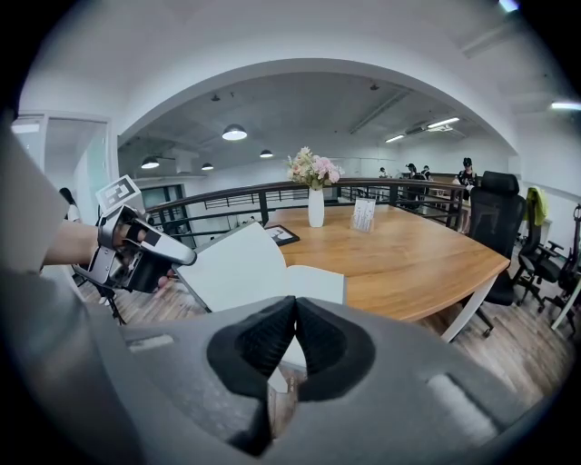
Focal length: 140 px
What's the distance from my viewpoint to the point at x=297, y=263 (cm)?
38.7 cm
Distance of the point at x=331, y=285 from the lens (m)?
0.288 m
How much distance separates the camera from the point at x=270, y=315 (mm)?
71 mm
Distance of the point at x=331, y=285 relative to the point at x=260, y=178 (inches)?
232.6 in
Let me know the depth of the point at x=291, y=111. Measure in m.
3.390 m
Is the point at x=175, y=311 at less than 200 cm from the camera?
yes
